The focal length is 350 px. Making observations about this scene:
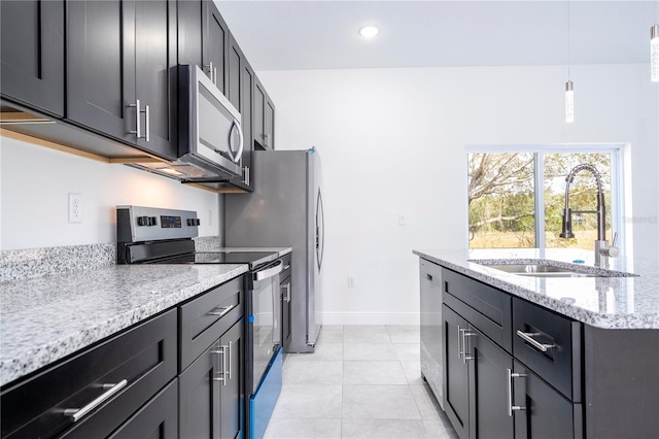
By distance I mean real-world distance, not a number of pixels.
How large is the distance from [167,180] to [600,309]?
215cm

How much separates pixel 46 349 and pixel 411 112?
142 inches

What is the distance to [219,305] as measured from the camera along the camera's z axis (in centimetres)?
125

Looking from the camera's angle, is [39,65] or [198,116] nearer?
[39,65]

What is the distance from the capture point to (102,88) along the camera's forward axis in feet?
3.48

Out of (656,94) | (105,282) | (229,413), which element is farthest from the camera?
(656,94)

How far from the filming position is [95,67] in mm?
1028

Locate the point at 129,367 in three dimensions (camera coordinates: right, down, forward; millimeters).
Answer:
(-420, 310, 731)

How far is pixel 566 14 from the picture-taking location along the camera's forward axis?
2686mm

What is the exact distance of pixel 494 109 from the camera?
361 centimetres

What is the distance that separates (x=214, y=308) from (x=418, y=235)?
274cm

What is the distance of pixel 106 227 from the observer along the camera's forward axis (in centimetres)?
158

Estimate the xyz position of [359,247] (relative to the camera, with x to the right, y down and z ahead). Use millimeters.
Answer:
(315, 293, 3607)

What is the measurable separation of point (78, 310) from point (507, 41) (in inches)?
142

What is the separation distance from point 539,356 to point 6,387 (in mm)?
1073

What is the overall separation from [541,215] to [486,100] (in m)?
1.35

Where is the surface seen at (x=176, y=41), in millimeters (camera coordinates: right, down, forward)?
(-658, -765, 1500)

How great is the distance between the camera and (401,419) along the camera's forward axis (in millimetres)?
1802

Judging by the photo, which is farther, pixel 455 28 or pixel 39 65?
pixel 455 28

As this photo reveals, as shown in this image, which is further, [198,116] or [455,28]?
[455,28]

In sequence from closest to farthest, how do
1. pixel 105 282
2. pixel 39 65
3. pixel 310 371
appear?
pixel 39 65 → pixel 105 282 → pixel 310 371

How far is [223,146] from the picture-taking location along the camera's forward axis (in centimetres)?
190

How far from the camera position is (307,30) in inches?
112
